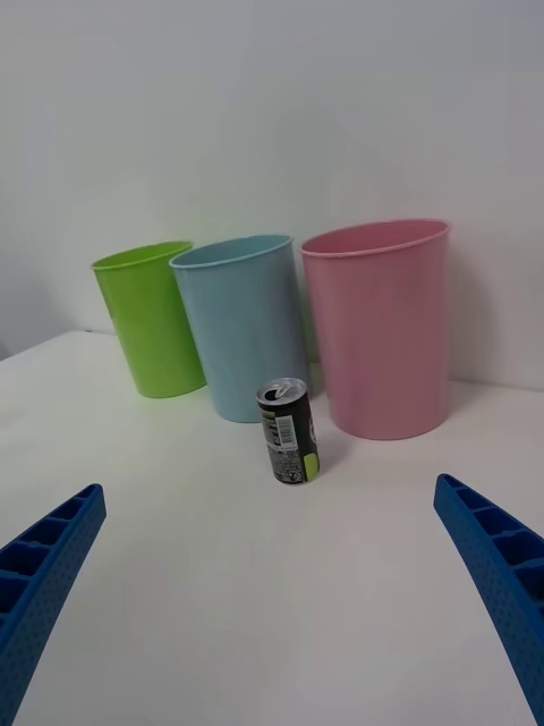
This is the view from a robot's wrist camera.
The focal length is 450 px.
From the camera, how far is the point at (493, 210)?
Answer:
Roughly 19.4 inches.
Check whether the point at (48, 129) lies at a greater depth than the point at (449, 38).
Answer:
Yes.
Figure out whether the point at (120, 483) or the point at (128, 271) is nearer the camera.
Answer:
The point at (120, 483).
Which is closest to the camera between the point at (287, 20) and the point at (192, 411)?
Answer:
The point at (287, 20).
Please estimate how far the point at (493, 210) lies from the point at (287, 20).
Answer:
Roughly 13.0 inches.
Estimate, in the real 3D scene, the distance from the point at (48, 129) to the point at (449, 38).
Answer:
Roughly 30.3 inches.
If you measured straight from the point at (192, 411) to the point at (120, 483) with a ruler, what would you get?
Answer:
Roughly 6.5 inches.
